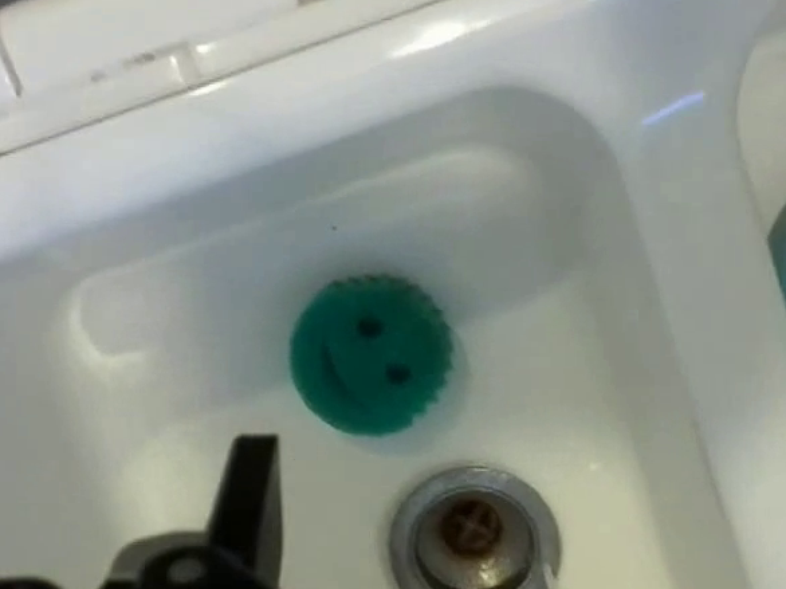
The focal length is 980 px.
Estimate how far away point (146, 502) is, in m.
0.648
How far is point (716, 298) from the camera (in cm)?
45.5
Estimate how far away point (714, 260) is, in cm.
45.2
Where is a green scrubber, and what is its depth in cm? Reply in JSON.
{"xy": [374, 344], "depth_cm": 59.5}
